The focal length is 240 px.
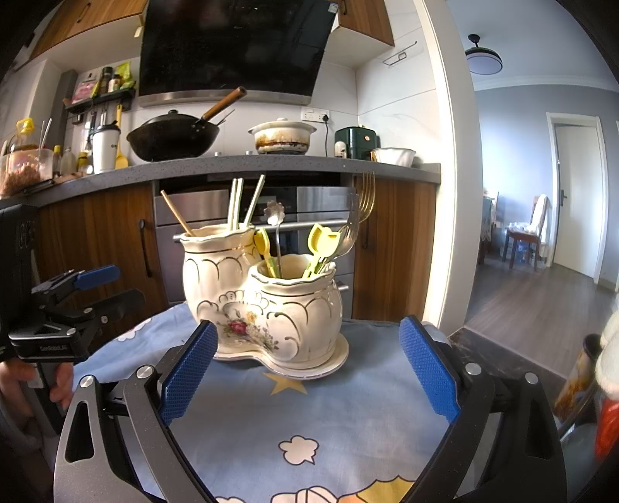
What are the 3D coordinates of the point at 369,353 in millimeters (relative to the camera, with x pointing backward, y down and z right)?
(-260, 116, 71)

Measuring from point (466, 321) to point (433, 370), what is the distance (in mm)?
1435

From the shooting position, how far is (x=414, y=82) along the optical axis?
83.8cm

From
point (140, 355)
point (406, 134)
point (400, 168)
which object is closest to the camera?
point (140, 355)

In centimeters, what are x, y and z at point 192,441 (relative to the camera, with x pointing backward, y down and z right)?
(-13.6, 15.7, -9.9)

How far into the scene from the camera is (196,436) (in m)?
0.143

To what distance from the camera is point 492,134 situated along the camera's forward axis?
230.9 cm

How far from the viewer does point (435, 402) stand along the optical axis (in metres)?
0.065

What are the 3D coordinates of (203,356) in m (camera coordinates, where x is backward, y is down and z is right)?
(-0.090, 0.044, -0.046)

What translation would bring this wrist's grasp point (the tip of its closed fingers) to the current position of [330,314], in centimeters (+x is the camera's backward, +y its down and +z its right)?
(-7.9, 1.6, 1.7)

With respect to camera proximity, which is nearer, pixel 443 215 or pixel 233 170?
pixel 233 170

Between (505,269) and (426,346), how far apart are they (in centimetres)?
282.0

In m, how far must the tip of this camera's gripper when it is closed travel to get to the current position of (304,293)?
0.068

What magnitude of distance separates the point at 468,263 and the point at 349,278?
0.650m

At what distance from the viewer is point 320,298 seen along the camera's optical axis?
0.665ft

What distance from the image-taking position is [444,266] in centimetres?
91.6

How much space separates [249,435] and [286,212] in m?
0.570

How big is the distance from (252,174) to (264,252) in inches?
20.39

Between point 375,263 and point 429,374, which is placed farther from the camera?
point 375,263

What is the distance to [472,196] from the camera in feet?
2.857

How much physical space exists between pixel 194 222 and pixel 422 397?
59.4 cm

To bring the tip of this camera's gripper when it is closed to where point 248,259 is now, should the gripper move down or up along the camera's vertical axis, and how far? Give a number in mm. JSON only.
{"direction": "up", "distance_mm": 33}

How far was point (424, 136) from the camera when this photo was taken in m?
0.888

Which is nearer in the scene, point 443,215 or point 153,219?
point 153,219

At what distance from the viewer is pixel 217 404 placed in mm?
185

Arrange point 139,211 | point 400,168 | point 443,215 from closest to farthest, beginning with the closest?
point 139,211 → point 400,168 → point 443,215

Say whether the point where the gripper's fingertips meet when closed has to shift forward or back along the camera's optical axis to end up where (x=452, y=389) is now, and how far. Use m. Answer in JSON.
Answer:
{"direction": "back", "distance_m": 0.071}
